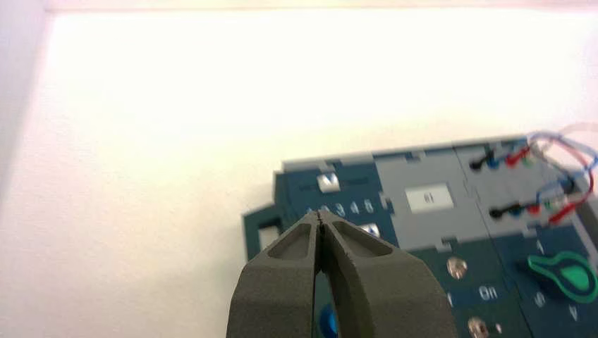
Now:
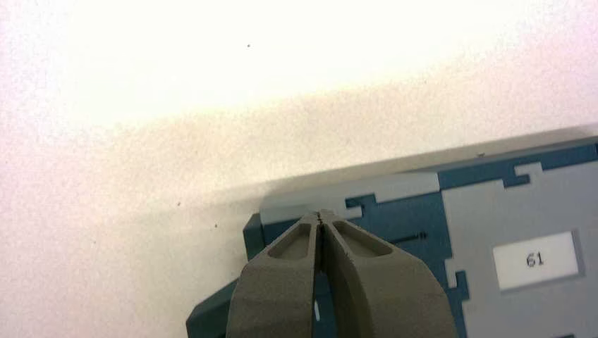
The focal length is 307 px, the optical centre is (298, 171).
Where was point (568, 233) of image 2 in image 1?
[444, 184]
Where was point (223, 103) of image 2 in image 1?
[257, 139]
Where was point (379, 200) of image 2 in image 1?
[342, 163]
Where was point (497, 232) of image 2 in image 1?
[406, 182]
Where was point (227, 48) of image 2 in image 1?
[261, 112]
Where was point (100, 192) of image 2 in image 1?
[179, 183]
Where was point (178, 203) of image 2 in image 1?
[226, 192]
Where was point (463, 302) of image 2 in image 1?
[392, 217]
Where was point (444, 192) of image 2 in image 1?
[376, 161]
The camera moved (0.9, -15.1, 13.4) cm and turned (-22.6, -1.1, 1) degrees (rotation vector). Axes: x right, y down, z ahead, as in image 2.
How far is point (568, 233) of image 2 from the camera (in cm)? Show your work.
Same point in image 1: (444, 184)
Lens distortion: small
With the camera's turn undone = (444, 184) rotated by (22.6, 1.1, -1) degrees = (460, 55)
Shift in y = 55 − 233 = -178 px
Pixels from centre = 55 − 171 = -116 px
Depth = (focal length × move down − pixels from centre × move ahead) ÷ shift = (307 × (-15.1) − (-116) × 13.4) ÷ (-178) = (-4635.7 − (-1554.4)) ÷ (-178) = -3081.3 ÷ (-178) = 17.3 cm
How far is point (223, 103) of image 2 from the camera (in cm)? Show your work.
Same point in image 1: (257, 139)
Lens distortion: small
With the camera's turn undone = (257, 139) rotated by (22.6, 1.1, -1) degrees = (256, 5)
Shift in y = 5 − 103 = -98 px
Pixels from centre = 5 − 171 = -166 px
Depth = (focal length × move down − pixels from centre × move ahead) ÷ shift = (307 × (-15.1) − (-166) × 13.4) ÷ (-98) = (-4635.7 − (-2224.4)) ÷ (-98) = -2411.3 ÷ (-98) = 24.6 cm
